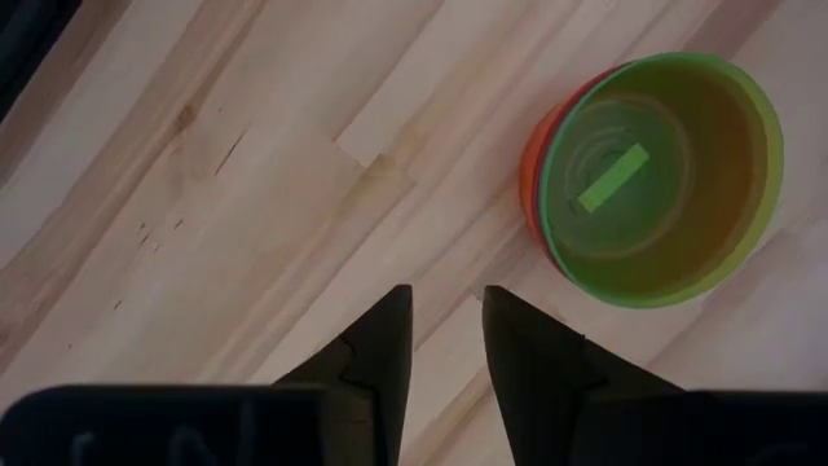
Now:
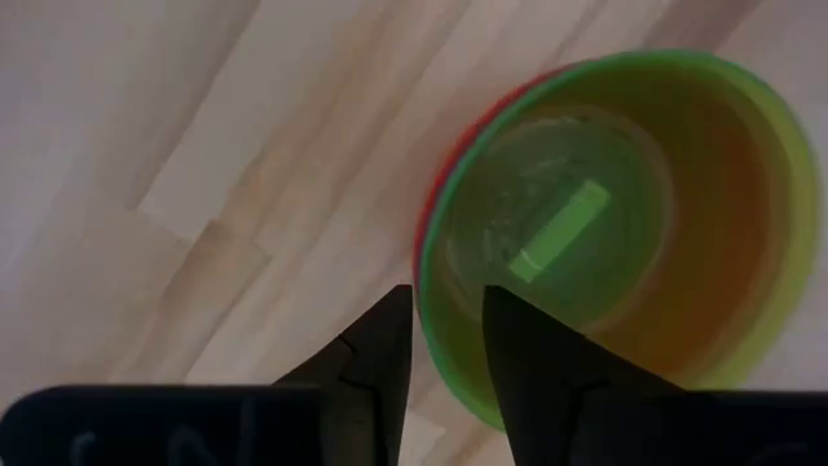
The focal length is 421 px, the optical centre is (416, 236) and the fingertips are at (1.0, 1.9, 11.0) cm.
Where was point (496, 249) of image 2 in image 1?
[571, 189]
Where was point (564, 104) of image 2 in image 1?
[620, 91]
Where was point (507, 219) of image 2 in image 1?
[580, 168]
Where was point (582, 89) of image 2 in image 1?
[632, 81]
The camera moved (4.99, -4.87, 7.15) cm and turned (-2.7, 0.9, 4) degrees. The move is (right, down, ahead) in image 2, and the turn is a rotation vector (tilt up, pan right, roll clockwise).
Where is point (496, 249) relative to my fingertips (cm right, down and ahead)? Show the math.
Match in image 1: (571, 189)
Lens distortion: small
With the camera's turn undone = (571, 189) rotated by (2.7, -0.9, -4) degrees = (560, 159)
Disparity in y = 159 - 249 = -90 px
Pixels from centre = 159 - 236 = -77 px
Depth = (focal length · move down - pixels from centre · move ahead) / disparity = (421 · (-4.87) - (-77) · 7.15) / (-90) = (-2050.27 - (-550.55)) / (-90) = -1499.72 / (-90) = 16.7 cm
Right of the camera = (x - centre x) · depth / focal length = (496 - 416) · 16.7 / 421 = 3.2 cm
Down from the camera = (y - centre y) · depth / focal length = (249 - 236) · 16.7 / 421 = 0.5 cm
Offset = (right, down, depth) - fingertips = (3.2, 0.5, 16.7) - (1.0, 1.9, 11.0) = (2.2, -1.4, 5.7) cm
Would the fingertips close on that exact spot? no
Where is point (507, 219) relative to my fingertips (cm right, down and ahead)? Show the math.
Match in image 1: (580, 168)
Lens distortion: small
With the camera's turn undone = (580, 168) rotated by (2.7, -0.9, -4) degrees = (568, 137)
Disparity in y = 137 - 219 = -82 px
Pixels from centre = 137 - 236 = -99 px
Depth = (focal length · move down - pixels from centre · move ahead) / disparity = (421 · (-4.87) - (-99) · 7.15) / (-82) = (-2050.27 - (-707.85)) / (-82) = -1342.42 / (-82) = 16.4 cm
Right of the camera = (x - centre x) · depth / focal length = (507 - 416) · 16.4 / 421 = 3.5 cm
Down from the camera = (y - centre y) · depth / focal length = (219 - 236) · 16.4 / 421 = -0.7 cm
Offset = (right, down, depth) - fingertips = (3.5, -0.7, 16.4) - (1.0, 1.9, 11.0) = (2.5, -2.6, 5.4) cm
Would the fingertips close on that exact spot? no
